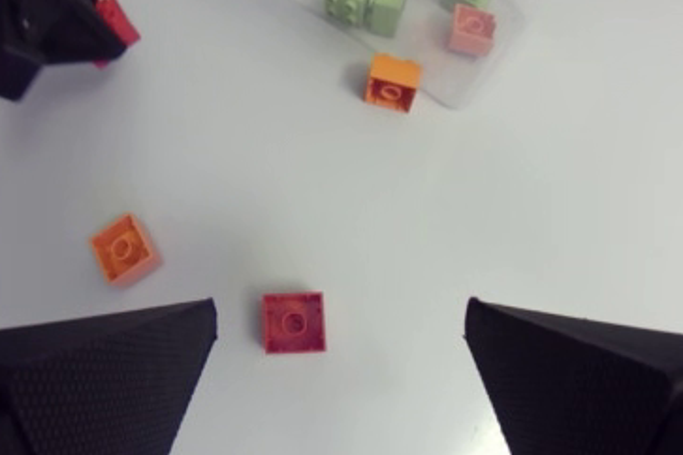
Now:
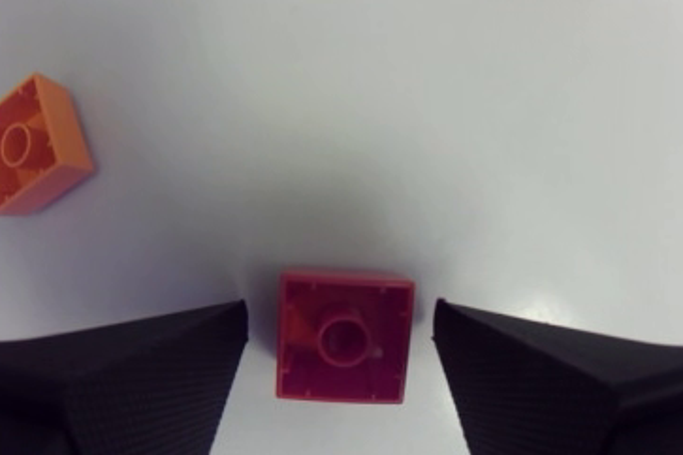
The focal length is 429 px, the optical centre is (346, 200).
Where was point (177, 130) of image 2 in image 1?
[205, 240]
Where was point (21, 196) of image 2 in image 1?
[126, 275]
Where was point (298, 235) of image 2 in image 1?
[270, 284]
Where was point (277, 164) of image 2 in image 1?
[256, 252]
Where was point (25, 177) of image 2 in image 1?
[124, 266]
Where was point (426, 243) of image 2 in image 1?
[333, 281]
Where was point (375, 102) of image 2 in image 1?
[300, 217]
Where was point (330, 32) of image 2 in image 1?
[275, 185]
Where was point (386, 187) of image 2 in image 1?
[310, 256]
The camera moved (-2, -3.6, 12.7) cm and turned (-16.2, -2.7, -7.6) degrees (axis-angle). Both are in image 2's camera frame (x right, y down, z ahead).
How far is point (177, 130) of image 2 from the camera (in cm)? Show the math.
Match in image 1: (205, 240)
Lens distortion: too large to triangulate
Estimated depth ≈ 12.1 cm
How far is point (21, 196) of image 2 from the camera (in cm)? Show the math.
Match in image 1: (126, 275)
Lens distortion: too large to triangulate
Estimated depth ≈ 9.6 cm
